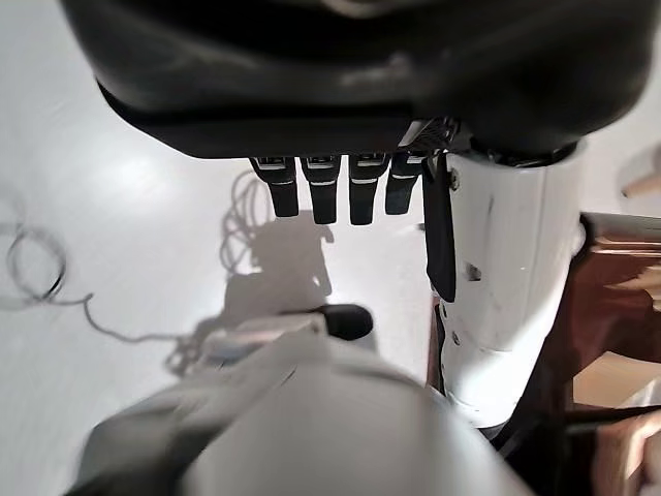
The point at <5, 335> is how far from the camera? Measure in centimeters. Answer in JSON.

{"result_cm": 35.6}

How far off is the point at <190, 276> from whoever took this picture? Measure in centimeters. Answer in JSON.

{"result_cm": 39.2}

Say the depth of the point at <13, 202>. Measure in centimeters. Answer in JSON.

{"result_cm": 36.1}

Checking: how far is the point at <21, 163> from my camera right now? Measure in centimeters. Answer in JSON.

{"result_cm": 36.2}

How far would I have to move to get from the point at <180, 238> to the point at <191, 219> in a straight line? Measure in centimeters. Answer in JSON.

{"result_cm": 2.5}

Is the point at <180, 238> more distant from the camera than 18 cm? Answer in JSON.

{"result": true}

Let me know the depth of the point at <191, 219>. Measure in centimeters. Answer in JSON.

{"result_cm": 39.0}

